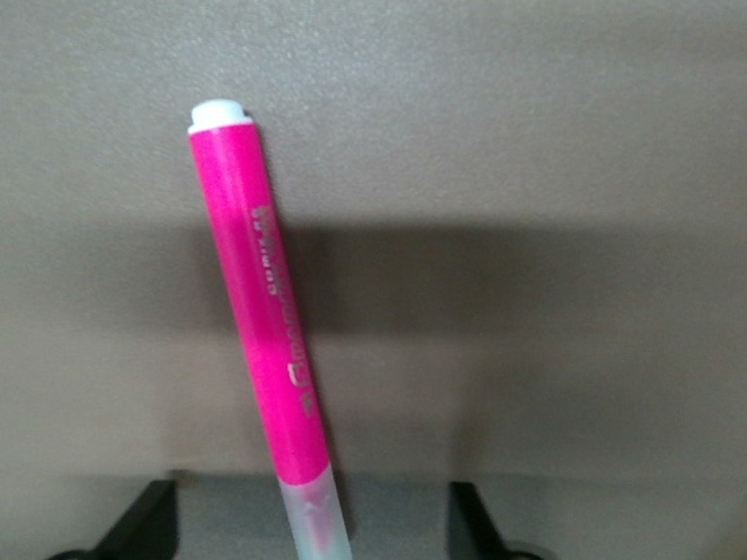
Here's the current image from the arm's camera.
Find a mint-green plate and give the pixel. Not in the image.
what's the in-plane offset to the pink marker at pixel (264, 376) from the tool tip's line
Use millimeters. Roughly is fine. 10 mm to the left, then 46 mm up.
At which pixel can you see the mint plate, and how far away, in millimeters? No mint plate in this image.
